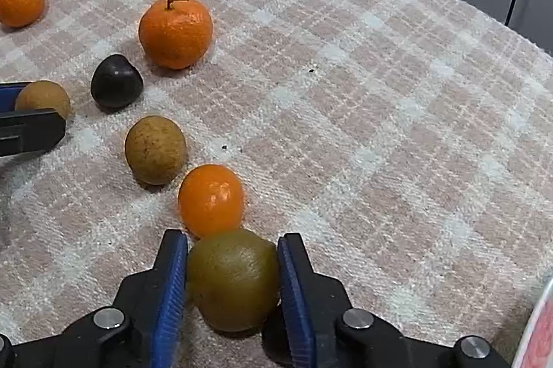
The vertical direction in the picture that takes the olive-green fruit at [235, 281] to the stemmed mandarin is up.
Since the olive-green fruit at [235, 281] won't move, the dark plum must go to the right in the image to meet it.
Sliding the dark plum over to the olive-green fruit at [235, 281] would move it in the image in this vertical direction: down.
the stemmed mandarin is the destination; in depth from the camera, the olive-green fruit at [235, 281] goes farther
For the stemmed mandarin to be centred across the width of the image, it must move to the right.
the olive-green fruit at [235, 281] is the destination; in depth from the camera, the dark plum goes closer
